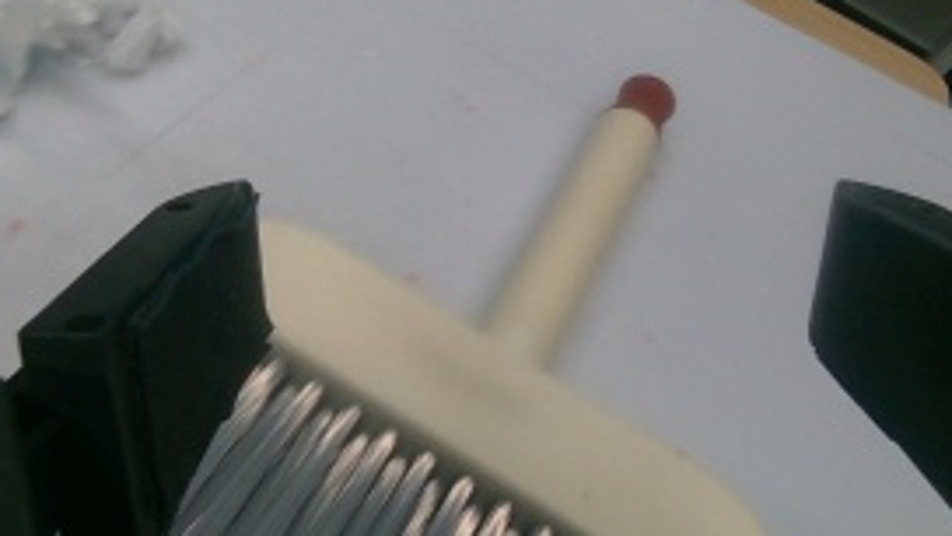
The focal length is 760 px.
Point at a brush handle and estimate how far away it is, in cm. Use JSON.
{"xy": [537, 303], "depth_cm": 22.3}
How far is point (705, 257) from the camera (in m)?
0.26
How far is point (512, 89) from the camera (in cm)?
28.7
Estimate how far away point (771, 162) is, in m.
0.31
